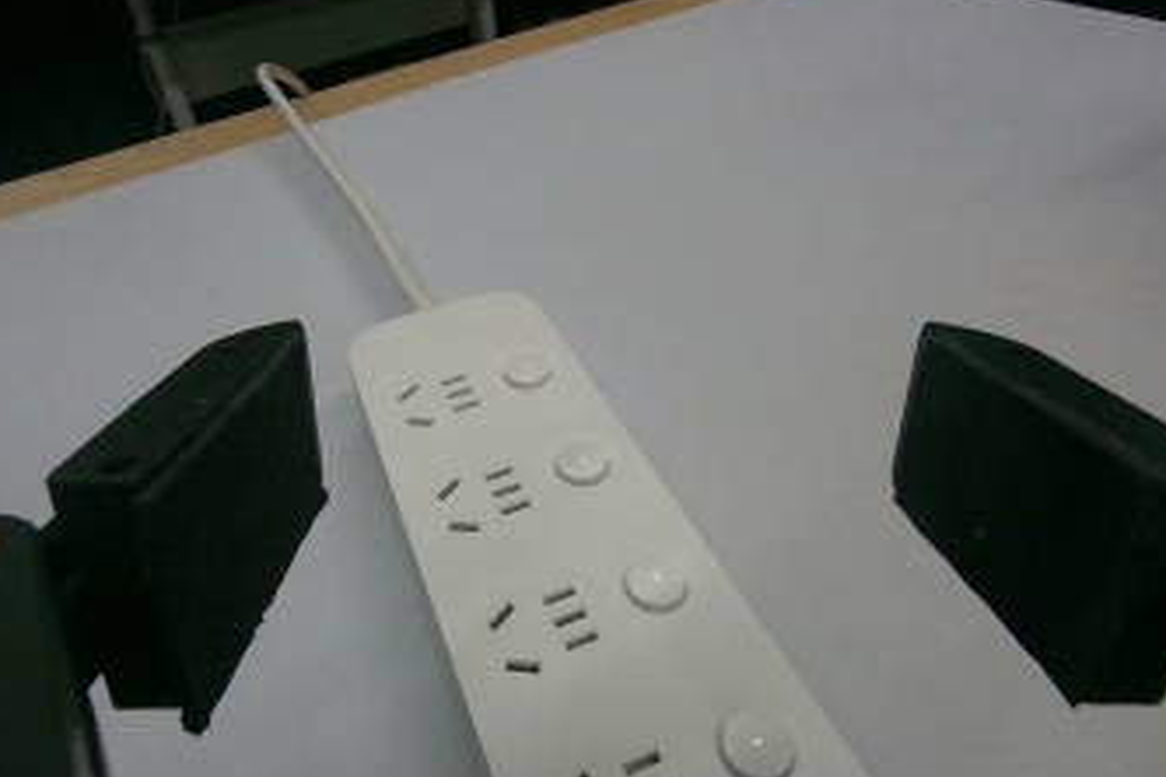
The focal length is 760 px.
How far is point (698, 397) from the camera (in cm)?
27.0
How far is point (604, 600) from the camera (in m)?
0.178
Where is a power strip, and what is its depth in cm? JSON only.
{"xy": [646, 715], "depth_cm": 15.7}
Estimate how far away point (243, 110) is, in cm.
155.5
